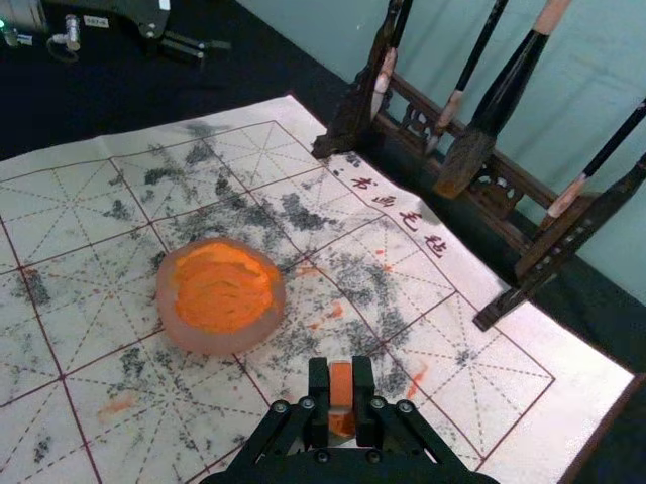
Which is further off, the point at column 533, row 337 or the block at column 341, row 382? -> point at column 533, row 337
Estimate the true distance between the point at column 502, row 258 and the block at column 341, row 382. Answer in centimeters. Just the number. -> 29.2
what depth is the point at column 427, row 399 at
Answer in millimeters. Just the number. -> 283
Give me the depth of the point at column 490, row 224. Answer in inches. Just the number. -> 13.8
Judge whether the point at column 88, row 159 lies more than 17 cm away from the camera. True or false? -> true
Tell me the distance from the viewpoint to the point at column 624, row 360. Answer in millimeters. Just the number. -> 332
